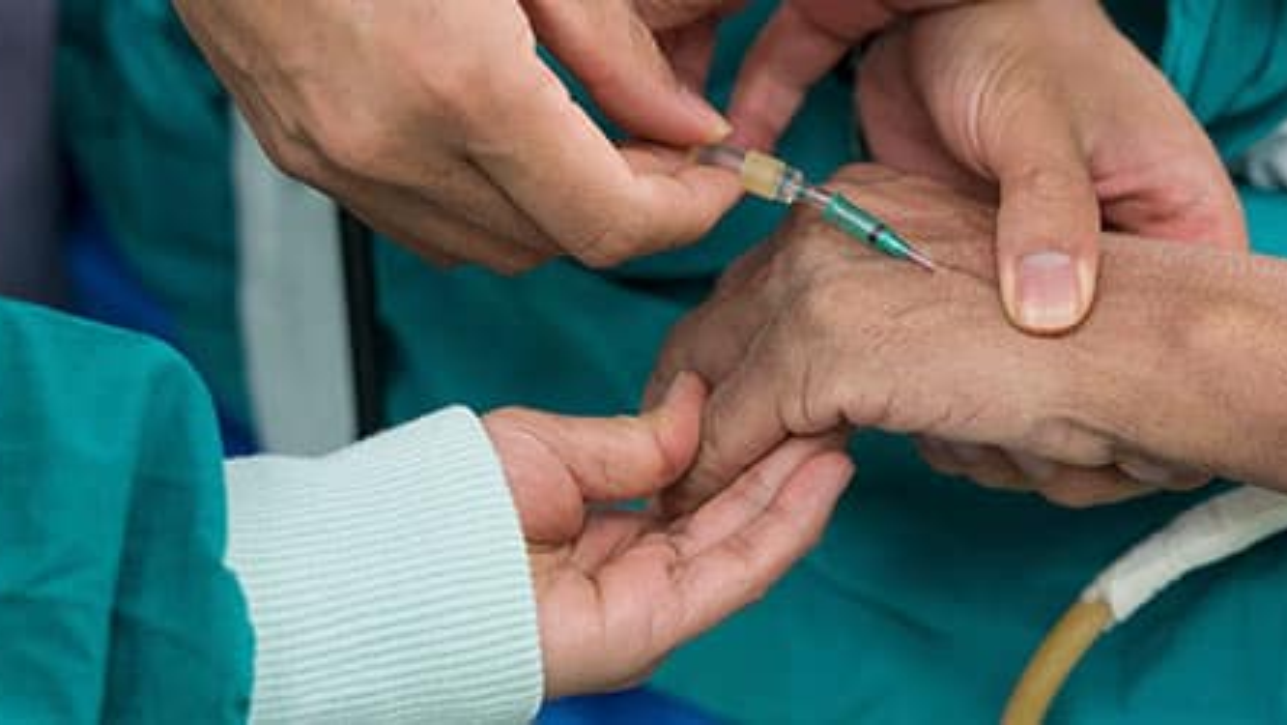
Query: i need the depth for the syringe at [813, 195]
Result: Around 29.1 inches
